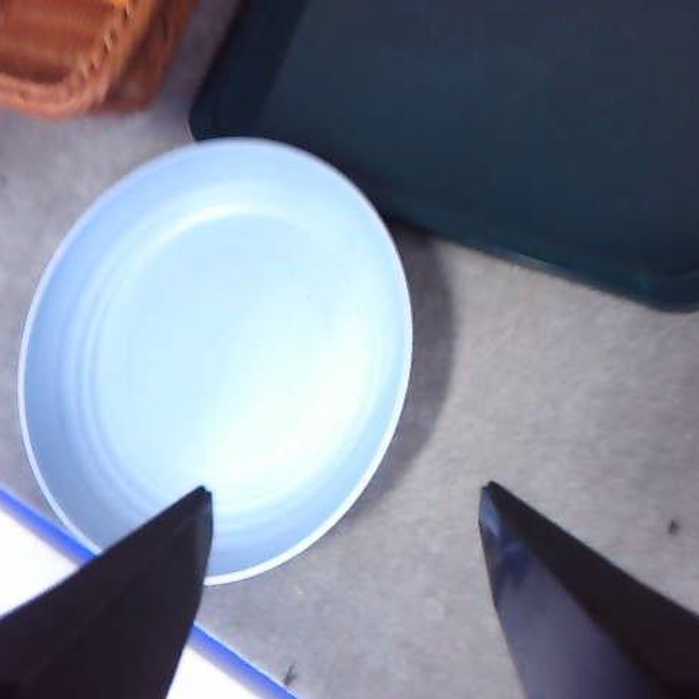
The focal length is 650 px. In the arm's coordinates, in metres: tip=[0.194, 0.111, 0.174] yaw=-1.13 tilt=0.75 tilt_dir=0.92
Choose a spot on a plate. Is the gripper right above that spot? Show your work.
Plate: at (219, 331)
Going straight down, the gripper lands at: (493, 522)
Gap right in the picture ~ -0.126 m
Gap up in the picture ~ 0.088 m
Picture right, in the arm's axes = (cos(yaw), sin(yaw)) = (cos(-1.13), sin(-1.13)) = (0.427, -0.904)
Picture up, in the arm's axes = (-sin(yaw), cos(yaw)) = (0.904, 0.427)
Move = gap right * picture right + gap up * picture up = -0.126 * (0.427, -0.904) + 0.088 * (0.904, 0.427) = (0.026, 0.151) m
Goal = tip + move = (0.194, 0.111) + (0.026, 0.151) = (0.220, 0.262) m
Length of the move = sqrt(0.026**2 + 0.151**2) = 0.153 m
Lined up (within 0.02 m)? 0.153 >= 0.02, so no
